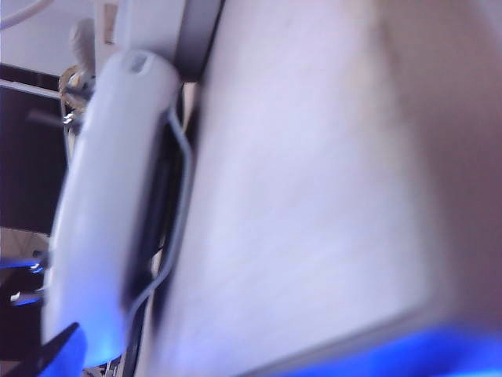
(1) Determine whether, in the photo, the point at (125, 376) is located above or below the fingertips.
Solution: Below.
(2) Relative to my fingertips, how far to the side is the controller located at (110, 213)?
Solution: Left: 61 millimeters.
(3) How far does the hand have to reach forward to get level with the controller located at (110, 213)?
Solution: 74 millimeters.
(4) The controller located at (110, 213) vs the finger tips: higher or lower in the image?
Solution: Higher.
